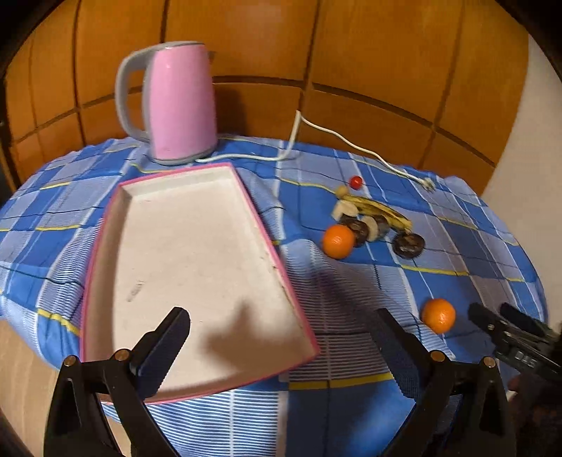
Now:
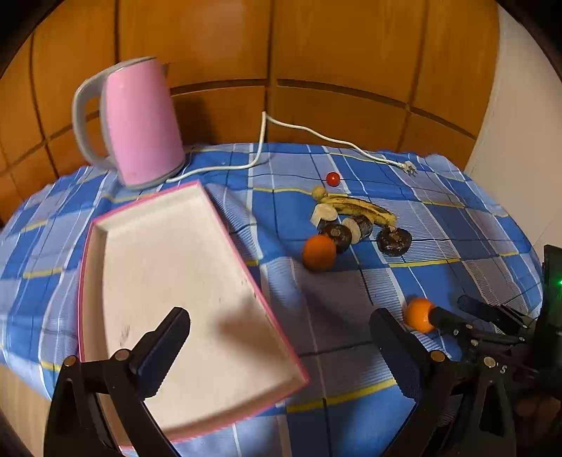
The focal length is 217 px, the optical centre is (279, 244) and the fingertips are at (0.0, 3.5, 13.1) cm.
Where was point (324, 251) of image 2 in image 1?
[343, 240]
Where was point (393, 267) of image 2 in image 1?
[405, 268]
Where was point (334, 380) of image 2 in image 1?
[341, 362]
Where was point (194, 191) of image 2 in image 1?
[224, 171]
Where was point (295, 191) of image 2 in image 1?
[320, 187]
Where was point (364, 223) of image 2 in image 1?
[382, 223]
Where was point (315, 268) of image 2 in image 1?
[333, 256]
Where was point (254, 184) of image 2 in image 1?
[281, 176]
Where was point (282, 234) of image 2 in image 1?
[304, 222]
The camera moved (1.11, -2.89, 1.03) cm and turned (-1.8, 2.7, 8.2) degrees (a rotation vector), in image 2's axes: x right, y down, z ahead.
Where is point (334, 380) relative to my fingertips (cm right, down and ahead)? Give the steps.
Match in image 1: (341, 362)
Lens distortion: too large to triangulate
Estimated depth: about 15.7 cm
Right of the camera: about 4.8 cm
Down from the camera: about 11.8 cm
From the fingertips = (right, down, depth) - fingertips = (4.8, 11.8, 15.7) - (0.0, 3.5, 13.1) = (4.8, 8.3, 2.6) cm
Would the fingertips close on that exact spot? no
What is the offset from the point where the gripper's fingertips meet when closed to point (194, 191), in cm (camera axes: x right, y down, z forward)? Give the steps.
Match in image 1: (224, 171)
Lens distortion: small
With the camera's turn undone = (224, 171) rotated by (1.8, -2.7, -8.2) degrees = (202, 172)
Parallax in y = 172 - 191 = -19 px
Pixels from centre = 172 - 244 = -72 px
Depth = (focal length * move down - pixels from centre * move ahead) / parallax = (217 * (-2.89) - (-72) * 1.03) / (-19) = (-627.13 - (-74.16)) / (-19) = -552.97 / (-19) = 29.1 cm
Right of the camera: about -12.4 cm
Down from the camera: about -7.8 cm
From the fingertips = (right, down, depth) - fingertips = (-12.4, -7.8, 29.1) - (0.0, 3.5, 13.1) = (-12.4, -11.3, 16.0) cm
Would the fingertips close on that exact spot? no
